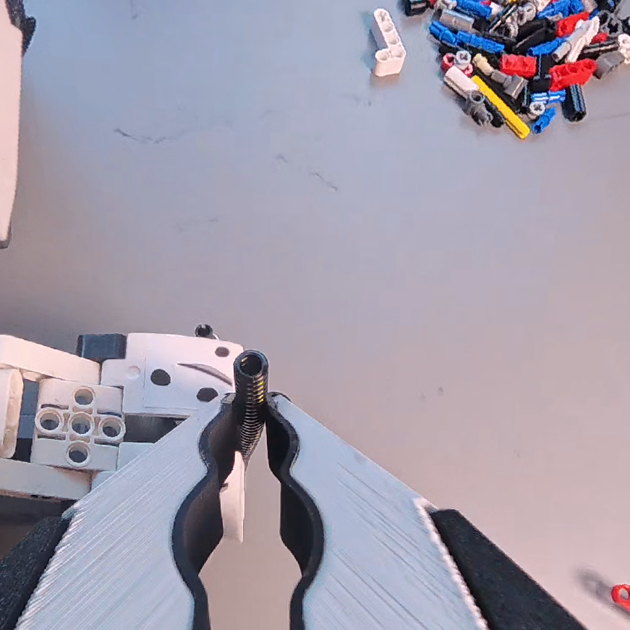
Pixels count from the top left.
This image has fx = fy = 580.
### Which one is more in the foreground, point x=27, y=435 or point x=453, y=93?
Point x=27, y=435

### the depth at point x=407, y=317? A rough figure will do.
26 cm

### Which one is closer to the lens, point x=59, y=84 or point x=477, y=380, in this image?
Point x=477, y=380

